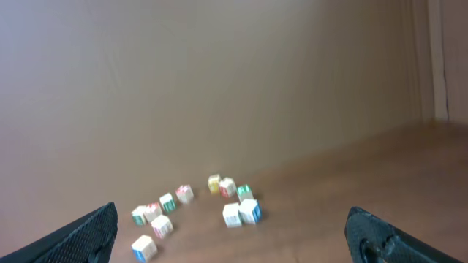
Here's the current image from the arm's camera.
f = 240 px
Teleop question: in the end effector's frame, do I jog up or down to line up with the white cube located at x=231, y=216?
You'd move down.
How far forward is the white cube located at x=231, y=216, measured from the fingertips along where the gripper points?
The white cube located at x=231, y=216: 27.3 centimetres.
